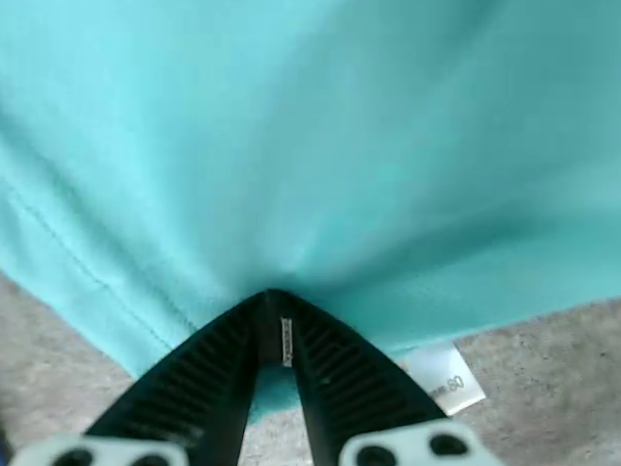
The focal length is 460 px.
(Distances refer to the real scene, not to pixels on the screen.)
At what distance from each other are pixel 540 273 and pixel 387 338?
42 mm

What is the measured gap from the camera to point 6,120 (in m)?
0.084

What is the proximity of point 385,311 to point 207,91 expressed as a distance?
71 millimetres

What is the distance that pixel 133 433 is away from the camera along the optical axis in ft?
0.266

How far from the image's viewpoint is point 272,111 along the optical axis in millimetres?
89

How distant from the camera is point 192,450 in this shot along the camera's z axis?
0.078 meters

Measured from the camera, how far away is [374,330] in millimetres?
125

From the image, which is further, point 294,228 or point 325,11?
point 294,228

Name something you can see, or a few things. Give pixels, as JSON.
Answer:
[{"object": "white label", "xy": [440, 378]}]

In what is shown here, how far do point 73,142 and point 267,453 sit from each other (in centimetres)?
12.7

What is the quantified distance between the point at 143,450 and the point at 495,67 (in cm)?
9.1

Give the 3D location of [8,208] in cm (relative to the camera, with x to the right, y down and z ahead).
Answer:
(-6.2, -0.5, 9.4)

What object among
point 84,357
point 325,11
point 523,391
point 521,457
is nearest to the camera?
point 325,11

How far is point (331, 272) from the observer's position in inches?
4.54

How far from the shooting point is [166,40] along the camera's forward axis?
7.9 cm

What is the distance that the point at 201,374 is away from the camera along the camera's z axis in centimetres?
9.4

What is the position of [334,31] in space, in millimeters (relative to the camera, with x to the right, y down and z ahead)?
(4, -35, 80)

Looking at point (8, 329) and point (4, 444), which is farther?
point (4, 444)
